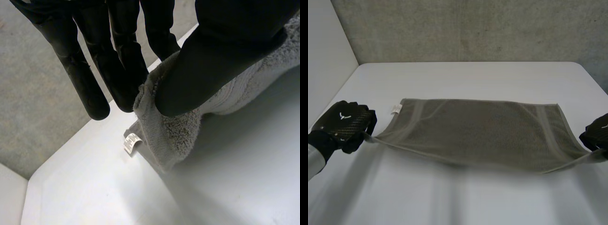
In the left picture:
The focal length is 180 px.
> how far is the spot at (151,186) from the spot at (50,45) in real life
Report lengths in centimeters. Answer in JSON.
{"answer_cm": 59.6}
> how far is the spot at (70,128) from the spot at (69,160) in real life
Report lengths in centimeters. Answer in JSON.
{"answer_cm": 18.7}
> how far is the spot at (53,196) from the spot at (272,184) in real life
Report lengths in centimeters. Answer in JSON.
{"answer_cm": 46.4}
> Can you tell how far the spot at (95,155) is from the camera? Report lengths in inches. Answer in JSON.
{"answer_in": 19.0}
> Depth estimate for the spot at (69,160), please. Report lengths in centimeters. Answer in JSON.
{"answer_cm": 55.1}
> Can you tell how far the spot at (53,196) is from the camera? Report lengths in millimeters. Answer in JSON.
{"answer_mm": 448}
